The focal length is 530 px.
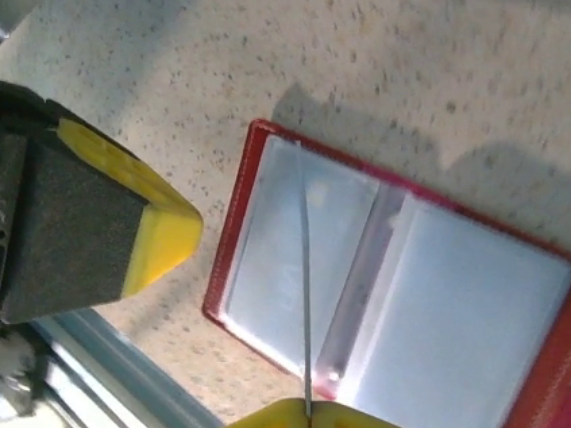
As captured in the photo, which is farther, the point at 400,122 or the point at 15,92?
the point at 400,122

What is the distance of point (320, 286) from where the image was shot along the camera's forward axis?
0.219 meters

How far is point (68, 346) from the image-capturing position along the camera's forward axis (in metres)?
0.370

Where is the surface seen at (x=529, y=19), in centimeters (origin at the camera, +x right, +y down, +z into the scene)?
(8.0, -6.4, 17.1)

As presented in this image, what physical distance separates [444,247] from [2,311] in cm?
14.8

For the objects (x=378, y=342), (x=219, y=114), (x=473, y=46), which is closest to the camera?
(x=473, y=46)

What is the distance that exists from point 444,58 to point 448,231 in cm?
6.2

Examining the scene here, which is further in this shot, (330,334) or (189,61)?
(189,61)

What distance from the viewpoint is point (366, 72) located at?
0.686ft

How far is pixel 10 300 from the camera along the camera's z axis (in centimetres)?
16.5

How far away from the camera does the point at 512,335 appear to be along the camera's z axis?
174 millimetres

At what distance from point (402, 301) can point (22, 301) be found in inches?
5.11

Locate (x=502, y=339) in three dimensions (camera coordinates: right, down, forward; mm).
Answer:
(74, 43, 176)

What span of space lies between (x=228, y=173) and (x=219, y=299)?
0.202ft

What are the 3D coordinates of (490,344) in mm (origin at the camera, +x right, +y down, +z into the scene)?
(71, 45, 178)

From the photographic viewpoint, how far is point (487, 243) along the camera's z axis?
176 millimetres

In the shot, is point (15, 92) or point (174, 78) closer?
point (15, 92)

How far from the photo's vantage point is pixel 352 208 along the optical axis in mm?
208

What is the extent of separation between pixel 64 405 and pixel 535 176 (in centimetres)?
35.0

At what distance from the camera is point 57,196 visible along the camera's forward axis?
0.158m

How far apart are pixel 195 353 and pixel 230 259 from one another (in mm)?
67

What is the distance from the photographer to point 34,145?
0.153 m

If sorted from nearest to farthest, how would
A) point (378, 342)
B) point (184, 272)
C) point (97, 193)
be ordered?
point (97, 193), point (378, 342), point (184, 272)
